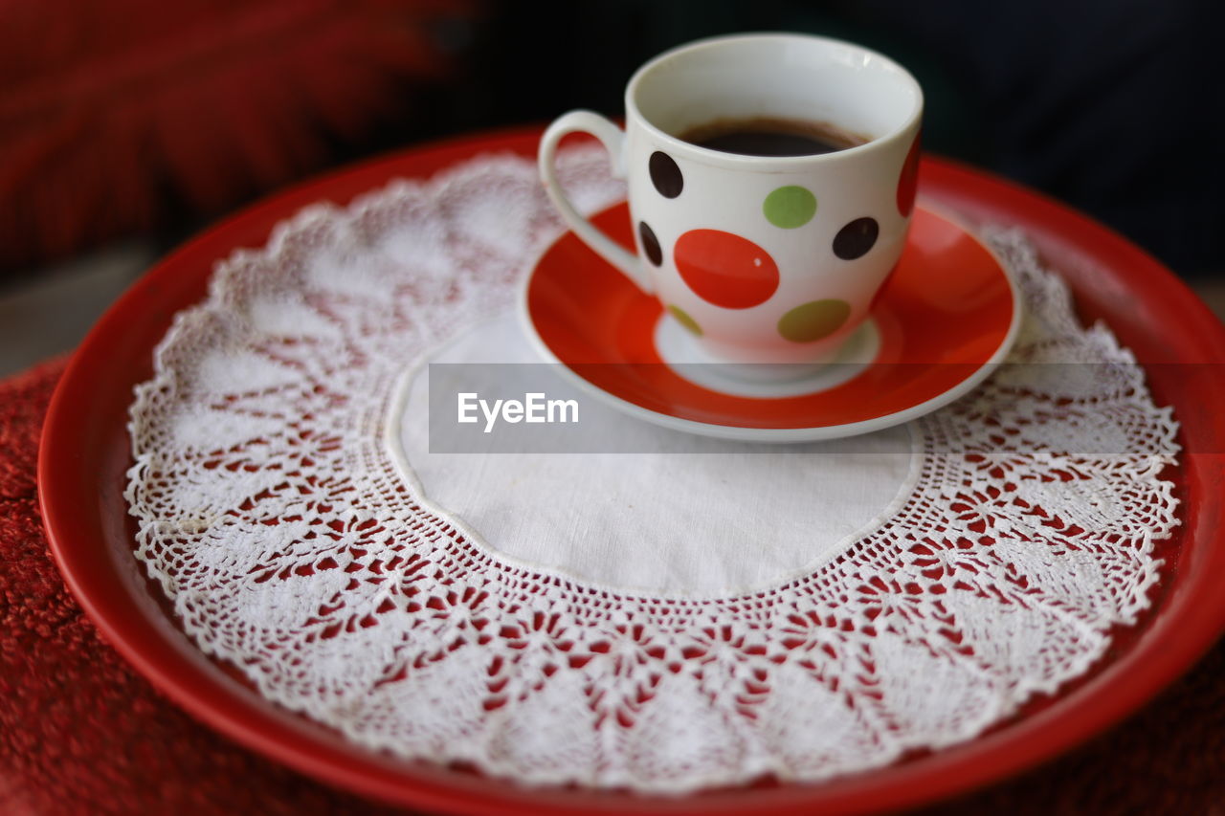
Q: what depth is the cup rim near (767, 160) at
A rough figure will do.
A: Close to 399 millimetres.
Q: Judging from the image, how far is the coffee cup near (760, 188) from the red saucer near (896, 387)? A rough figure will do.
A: Around 73 millimetres.
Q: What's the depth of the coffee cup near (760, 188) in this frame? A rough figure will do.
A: Looks like 404 millimetres.
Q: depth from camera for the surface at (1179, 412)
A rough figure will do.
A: 440 millimetres from the camera.
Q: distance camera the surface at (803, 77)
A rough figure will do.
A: 463 millimetres.
